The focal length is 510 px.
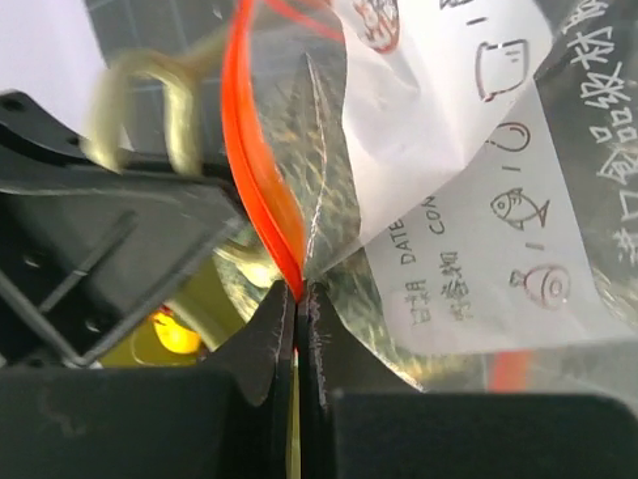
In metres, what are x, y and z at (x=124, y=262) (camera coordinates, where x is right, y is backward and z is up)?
(-0.061, -0.160, -0.007)

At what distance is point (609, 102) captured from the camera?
25.6 centimetres

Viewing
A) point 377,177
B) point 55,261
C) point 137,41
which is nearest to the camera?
point 377,177

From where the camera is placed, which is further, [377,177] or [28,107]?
[28,107]

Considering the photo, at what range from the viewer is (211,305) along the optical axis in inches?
11.98

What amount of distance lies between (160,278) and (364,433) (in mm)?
134

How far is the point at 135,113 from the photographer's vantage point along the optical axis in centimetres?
66.4

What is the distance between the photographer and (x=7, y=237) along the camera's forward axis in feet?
0.554

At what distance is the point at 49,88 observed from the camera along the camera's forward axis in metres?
0.667

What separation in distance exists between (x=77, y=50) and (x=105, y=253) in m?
0.638

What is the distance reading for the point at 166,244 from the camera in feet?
0.494

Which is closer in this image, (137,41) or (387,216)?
(387,216)

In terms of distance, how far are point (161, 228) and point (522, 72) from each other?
0.114 meters

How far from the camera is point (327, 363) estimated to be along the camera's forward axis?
0.085 m

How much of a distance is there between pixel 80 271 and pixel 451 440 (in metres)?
0.160

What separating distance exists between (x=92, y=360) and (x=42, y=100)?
62.1cm

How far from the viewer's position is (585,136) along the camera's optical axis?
0.267m

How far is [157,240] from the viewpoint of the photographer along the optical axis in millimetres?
151

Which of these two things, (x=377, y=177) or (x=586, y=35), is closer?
(x=377, y=177)

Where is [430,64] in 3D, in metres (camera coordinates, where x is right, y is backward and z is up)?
(0.033, -0.151, 0.052)

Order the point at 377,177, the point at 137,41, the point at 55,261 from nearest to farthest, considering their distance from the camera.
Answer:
the point at 377,177, the point at 55,261, the point at 137,41

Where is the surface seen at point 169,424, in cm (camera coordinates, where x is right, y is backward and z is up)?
(-0.9, -3.2, -1.2)

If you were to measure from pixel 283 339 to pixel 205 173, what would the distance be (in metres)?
0.070
